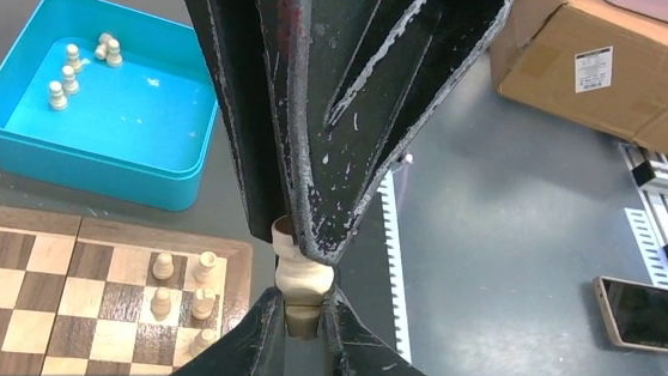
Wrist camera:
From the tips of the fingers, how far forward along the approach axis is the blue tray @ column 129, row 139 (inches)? 11.3in
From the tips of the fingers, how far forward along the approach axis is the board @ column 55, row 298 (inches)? 4.2in
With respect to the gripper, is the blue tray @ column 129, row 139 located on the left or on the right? left
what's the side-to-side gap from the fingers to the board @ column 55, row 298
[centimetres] left by 18.4cm
